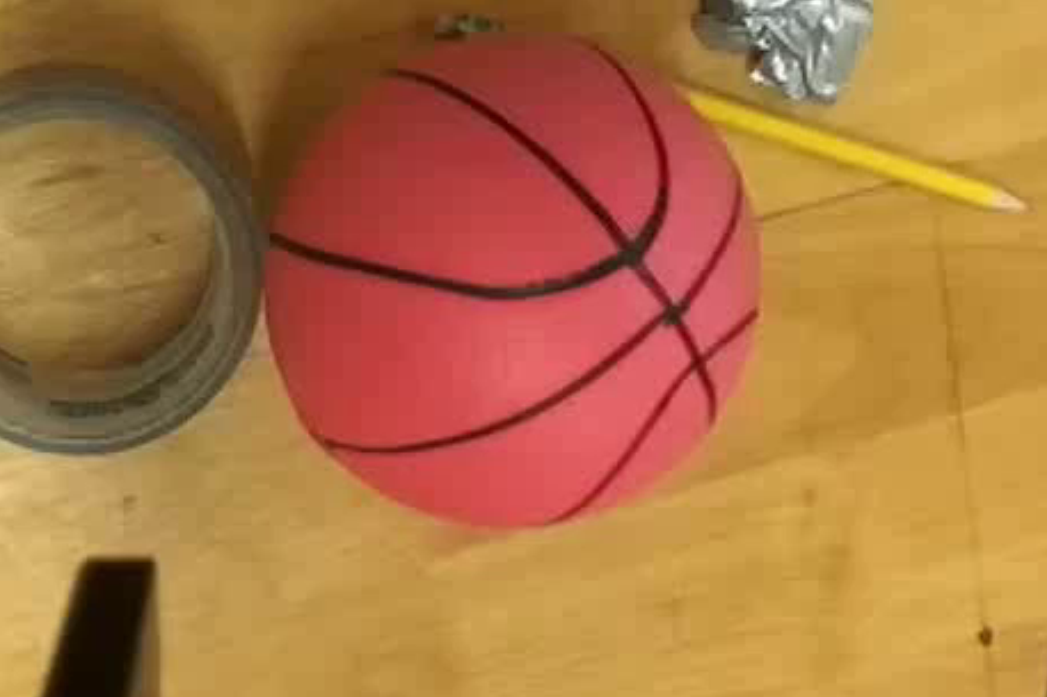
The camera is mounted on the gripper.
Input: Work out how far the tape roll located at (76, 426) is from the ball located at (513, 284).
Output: 13cm
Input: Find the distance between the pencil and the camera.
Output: 47cm
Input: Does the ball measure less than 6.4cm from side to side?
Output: No
